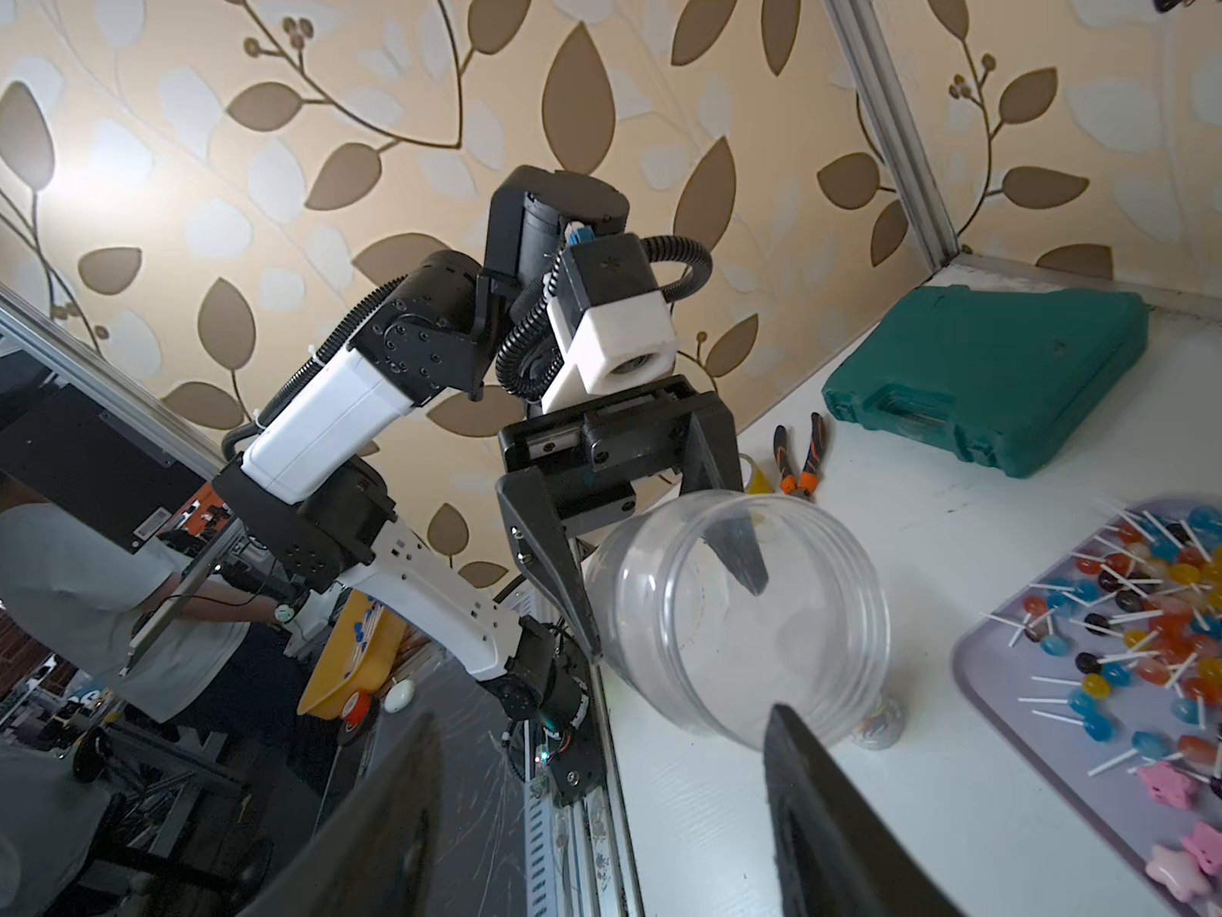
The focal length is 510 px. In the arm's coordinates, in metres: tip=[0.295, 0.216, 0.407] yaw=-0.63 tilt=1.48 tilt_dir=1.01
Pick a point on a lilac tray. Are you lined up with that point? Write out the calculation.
Lilac tray: pixel (1135, 823)
Spot straight below the gripper: below the picture
Error right in the picture ≈ 0.105 m
Error up in the picture ≈ 0.092 m
Picture right, in the arm's axes = (cos(yaw), sin(yaw)) = (cos(-0.63), sin(-0.63)) = (0.808, -0.589)
Picture up, in the arm's axes = (-sin(yaw), cos(yaw)) = (0.589, 0.808)
Move = error right × picture right + error up × picture up = 0.105 × (0.808, -0.589) + 0.092 × (0.589, 0.808) = (0.139, 0.012) m
New position = tip + move = (0.295, 0.216) + (0.139, 0.012) = (0.434, 0.228) m
Length of the move = √(0.139² + 0.012²) = 0.140 m
Lined up (within 0.02 m)? 0.140 ≥ 0.02, so no
